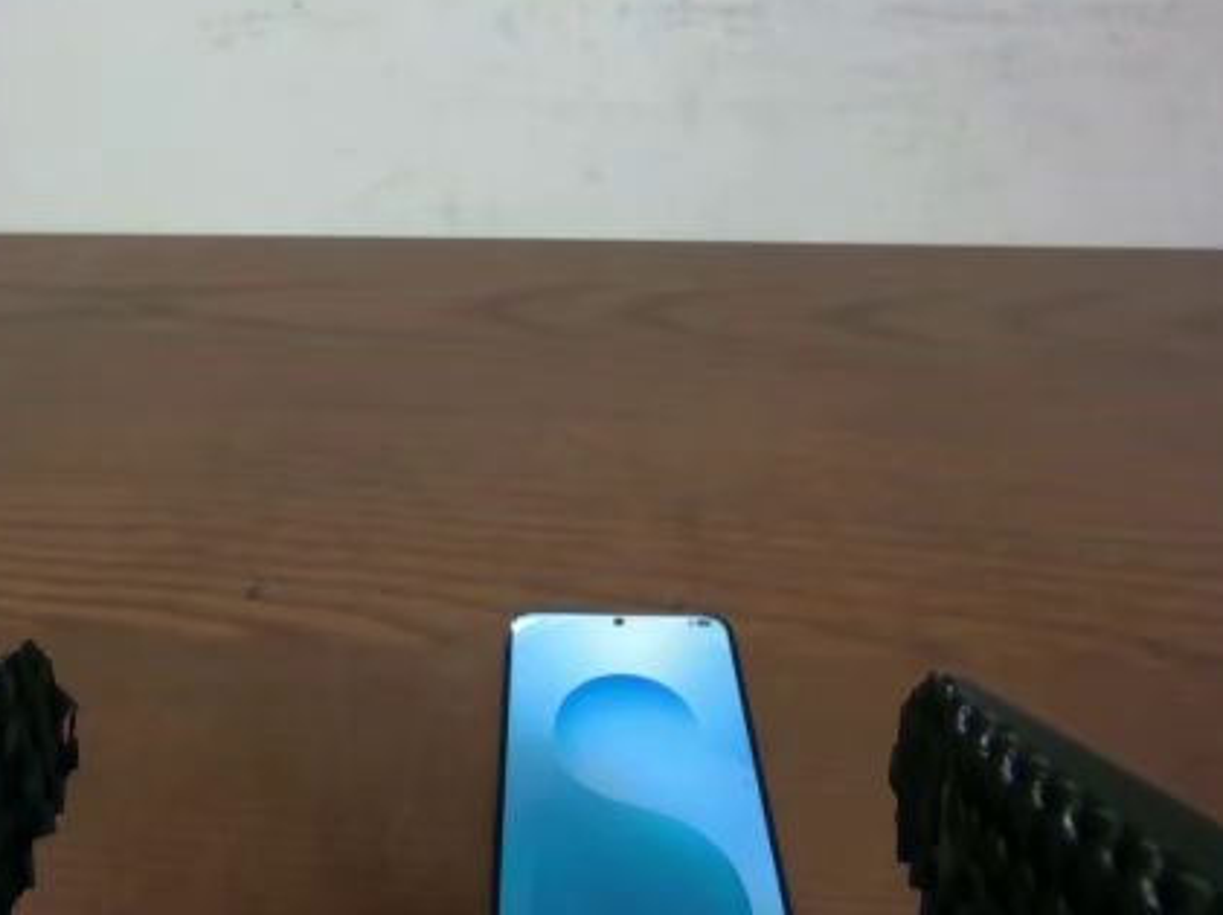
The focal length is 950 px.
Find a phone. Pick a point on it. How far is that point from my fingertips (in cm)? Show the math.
Where the fingertips would meet: pixel (471, 727), depth ≈ 9.5 cm
Phone: pixel (637, 832), depth ≈ 25.3 cm
Forward = object depth − fingertip depth = 25.3 − 9.5 = 15.8 cm
Right of the fingertips ≈ 4.3 cm
Down from the fingertips ≈ 8.5 cm
Straight-line distance = √(forward² + right² + down²) = √(15.8² + 4.3² + 8.5²) = 18.4 cm
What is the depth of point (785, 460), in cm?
40.7
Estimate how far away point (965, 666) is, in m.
0.308
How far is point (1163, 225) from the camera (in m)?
0.589
